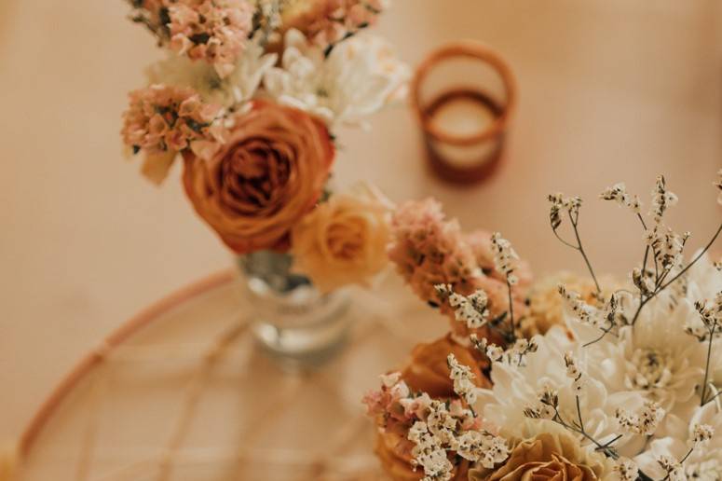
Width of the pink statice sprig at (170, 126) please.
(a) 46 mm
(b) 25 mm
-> a
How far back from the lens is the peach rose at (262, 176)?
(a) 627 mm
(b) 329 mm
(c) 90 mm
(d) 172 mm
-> a
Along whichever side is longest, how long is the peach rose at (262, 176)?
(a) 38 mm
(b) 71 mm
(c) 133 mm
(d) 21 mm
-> b
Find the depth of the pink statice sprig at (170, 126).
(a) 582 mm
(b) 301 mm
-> a
